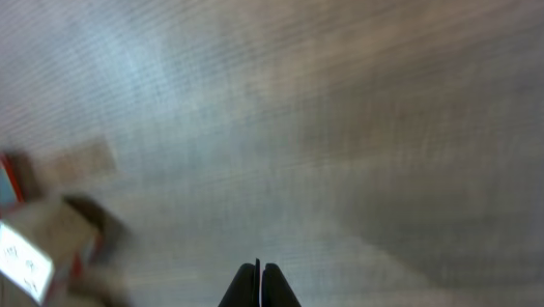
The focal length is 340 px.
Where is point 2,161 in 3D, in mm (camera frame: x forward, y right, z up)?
(164, -137, -4)

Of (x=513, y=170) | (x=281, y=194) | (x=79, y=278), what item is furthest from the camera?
(x=79, y=278)

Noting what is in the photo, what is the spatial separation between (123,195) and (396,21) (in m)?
0.131

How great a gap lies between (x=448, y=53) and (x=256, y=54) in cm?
5.9

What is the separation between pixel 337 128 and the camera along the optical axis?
0.115 metres

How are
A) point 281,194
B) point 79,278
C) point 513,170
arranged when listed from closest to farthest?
point 513,170
point 281,194
point 79,278

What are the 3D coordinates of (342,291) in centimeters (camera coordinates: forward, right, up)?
(13.5, 2.8, -5.5)

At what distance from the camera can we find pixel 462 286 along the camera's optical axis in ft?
0.393

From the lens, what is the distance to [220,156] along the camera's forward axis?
0.432ft

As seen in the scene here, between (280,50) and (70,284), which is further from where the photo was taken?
(70,284)

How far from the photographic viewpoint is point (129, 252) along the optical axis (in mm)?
163

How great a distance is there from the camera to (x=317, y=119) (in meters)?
0.117

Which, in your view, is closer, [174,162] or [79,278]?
[174,162]

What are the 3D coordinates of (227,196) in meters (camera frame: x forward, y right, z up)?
(0.136, -0.018, -0.017)

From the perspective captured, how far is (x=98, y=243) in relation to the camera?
16.6cm

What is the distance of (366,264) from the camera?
0.128 m

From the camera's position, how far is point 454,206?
0.369 ft

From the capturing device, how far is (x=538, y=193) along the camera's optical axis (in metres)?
0.104

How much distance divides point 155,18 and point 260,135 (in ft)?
0.189

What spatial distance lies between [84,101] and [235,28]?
7.7 cm

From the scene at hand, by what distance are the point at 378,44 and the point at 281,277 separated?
74mm

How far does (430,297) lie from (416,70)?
82 mm

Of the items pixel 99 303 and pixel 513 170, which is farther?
pixel 99 303
